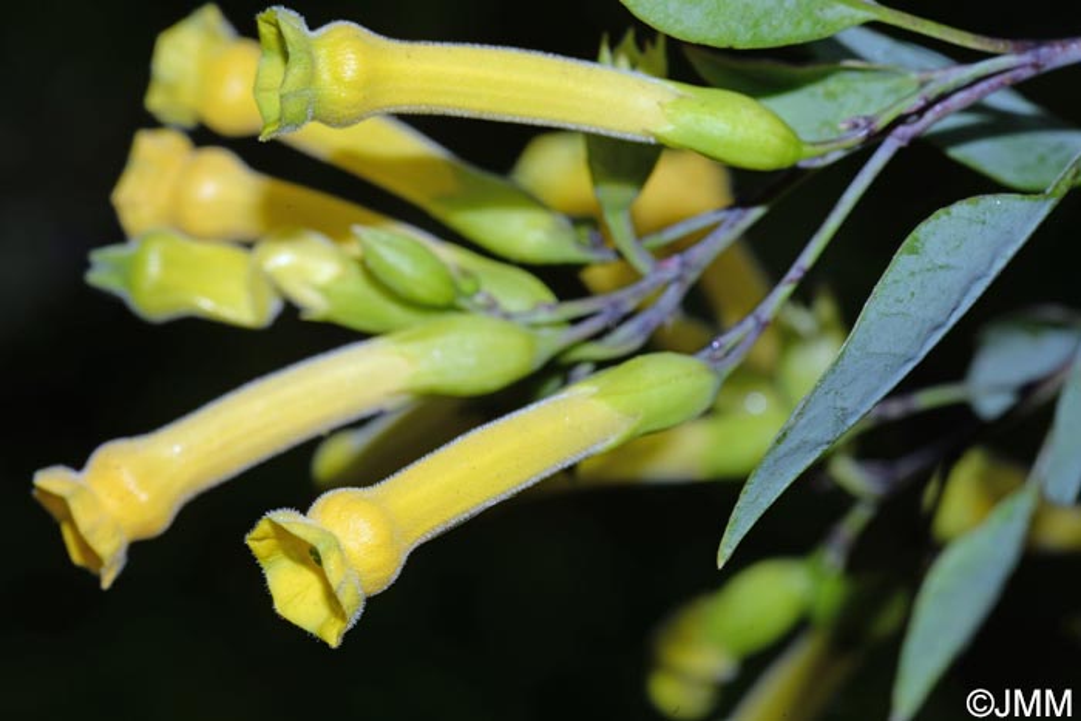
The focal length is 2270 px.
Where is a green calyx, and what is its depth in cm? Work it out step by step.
Position in the image: (729, 128)
Endpoints: (664, 108), (811, 153)
Size in pixels = √((811 − 664)² + (153 − 108)²) = 154 px
Physical size ≈ 1.0 cm
Depth = focal length × physical size ÷ size in pixels = 2270 × 1.0 ÷ 154 = 14.7 cm
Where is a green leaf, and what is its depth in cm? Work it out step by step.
Position in the image: (808, 88)
Endpoints: (697, 70), (910, 94)
Size in pixels = √((910 − 697)² + (94 − 70)²) = 214 px
Physical size ≈ 1.5 cm
Depth = focal length × physical size ÷ size in pixels = 2270 × 1.5 ÷ 214 = 15.9 cm
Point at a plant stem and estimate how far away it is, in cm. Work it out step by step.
Position in the image: (803, 263)
Endpoints: (717, 368), (896, 139)
Size in pixels = √((896 − 717)² + (368 − 139)²) = 291 px
Physical size ≈ 2.0 cm
Depth = focal length × physical size ÷ size in pixels = 2270 × 2.0 ÷ 291 = 15.6 cm
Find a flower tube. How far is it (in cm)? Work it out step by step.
Position in the image: (501, 91)
Endpoints: (260, 64), (811, 152)
Size in pixels = √((811 − 260)² + (152 − 64)²) = 558 px
Physical size ≈ 3.7 cm
Depth = focal length × physical size ÷ size in pixels = 2270 × 3.7 ÷ 558 = 15.1 cm
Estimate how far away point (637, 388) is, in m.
0.156
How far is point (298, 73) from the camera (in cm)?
14.5
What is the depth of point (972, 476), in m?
0.202
